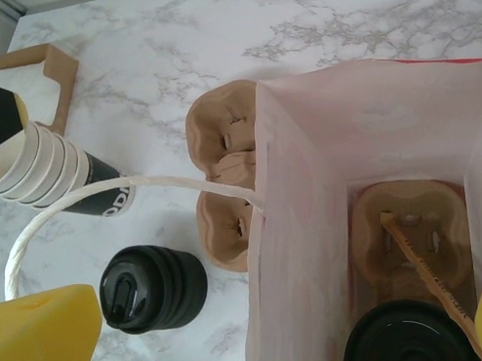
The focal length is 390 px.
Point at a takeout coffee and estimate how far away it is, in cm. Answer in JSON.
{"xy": [418, 349], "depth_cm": 24.1}
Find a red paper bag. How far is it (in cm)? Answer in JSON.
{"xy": [301, 242], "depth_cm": 23.4}
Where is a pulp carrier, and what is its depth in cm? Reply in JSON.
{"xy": [366, 251], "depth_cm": 36.3}
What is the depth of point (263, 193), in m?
0.180
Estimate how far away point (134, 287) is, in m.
0.383
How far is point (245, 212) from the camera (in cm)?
44.0
